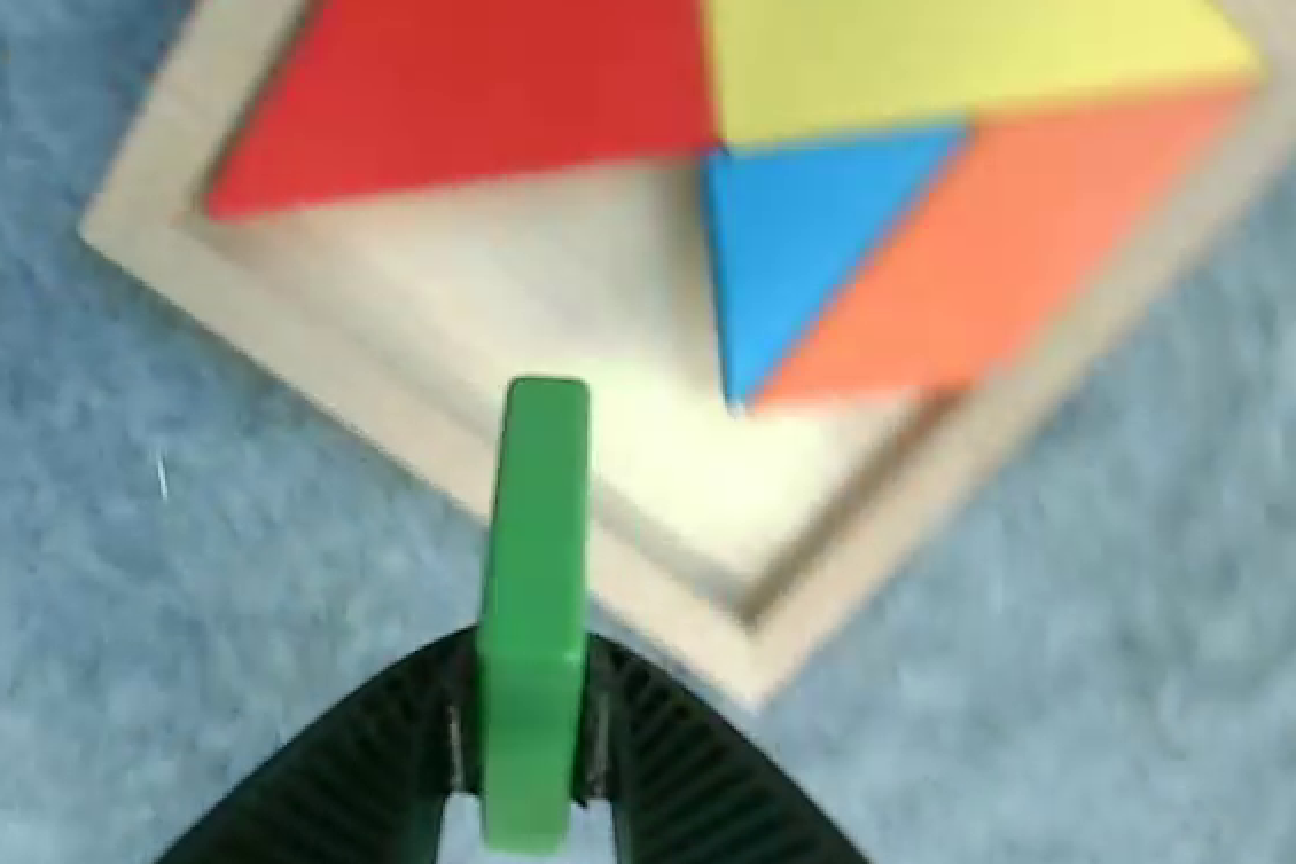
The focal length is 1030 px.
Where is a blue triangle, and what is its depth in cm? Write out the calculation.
Position in the image: (803, 228)
Edges: (717, 157), (857, 272)
Apparent size = sqrt((857 - 717)^2 + (272 - 157)^2) = 181 px
Actual size: about 2.4 cm
Depth = focal length * actual size / apparent size = 1030 * 2.4 / 181 = 13.7 cm
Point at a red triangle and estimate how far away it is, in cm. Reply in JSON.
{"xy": [482, 56], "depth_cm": 12.8}
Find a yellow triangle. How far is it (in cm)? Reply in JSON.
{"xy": [930, 12], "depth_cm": 12.6}
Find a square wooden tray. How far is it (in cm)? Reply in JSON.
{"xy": [244, 296], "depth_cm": 14.3}
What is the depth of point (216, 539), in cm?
16.3
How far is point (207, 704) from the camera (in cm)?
17.4
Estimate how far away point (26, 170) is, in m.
0.143
